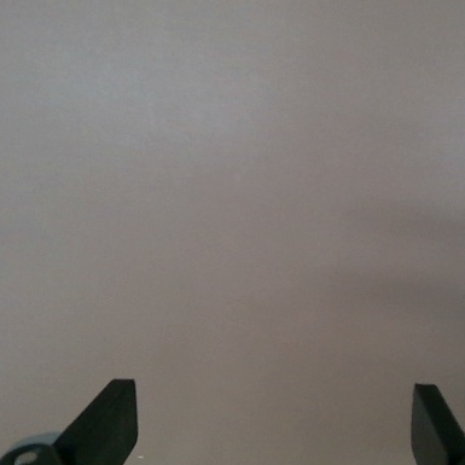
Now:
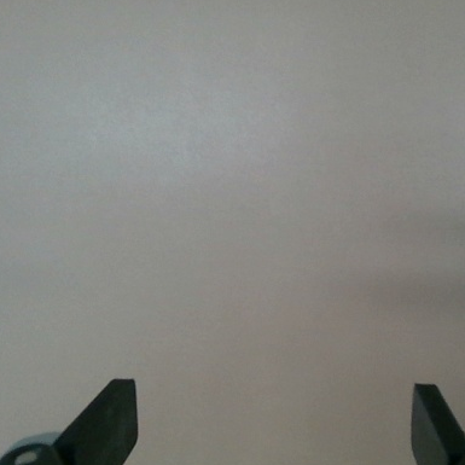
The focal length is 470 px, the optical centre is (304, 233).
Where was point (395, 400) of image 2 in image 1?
[342, 384]
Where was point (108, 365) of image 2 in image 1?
[51, 327]
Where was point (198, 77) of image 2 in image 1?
[171, 36]
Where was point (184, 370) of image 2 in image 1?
[131, 338]
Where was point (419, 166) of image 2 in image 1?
[389, 153]
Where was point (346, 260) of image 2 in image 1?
[306, 241]
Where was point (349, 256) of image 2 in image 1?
[310, 238]
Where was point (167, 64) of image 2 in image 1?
[138, 18]
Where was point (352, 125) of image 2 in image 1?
[325, 104]
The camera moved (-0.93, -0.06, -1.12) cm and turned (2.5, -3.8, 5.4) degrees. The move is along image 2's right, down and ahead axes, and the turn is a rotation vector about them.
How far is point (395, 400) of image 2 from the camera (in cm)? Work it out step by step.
Match in image 1: (342, 384)
Lens distortion: small
Without the rotation = (342, 384) rotated by (-2.5, 3.8, -5.4) degrees = (390, 403)
Parallax in x = 390 - 395 = -5 px, too small to triangulate
Depth by eye: about 65.8 cm
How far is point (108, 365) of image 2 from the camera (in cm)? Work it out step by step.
Match in image 1: (51, 327)
Lens distortion: small
Without the rotation = (51, 327) rotated by (-2.5, 3.8, -5.4) degrees = (98, 367)
Parallax in x = 98 - 108 = -10 px
Pixels from centre = 98 - 304 = -206 px
Depth = (focal length * move right - pixels from centre * move ahead) / parallax = (470 * (-0.93) - (-206) * (-1.12)) / (-10) = (-437.1 - 230.72) / (-10) = -667.82 / (-10) = 66.8 cm
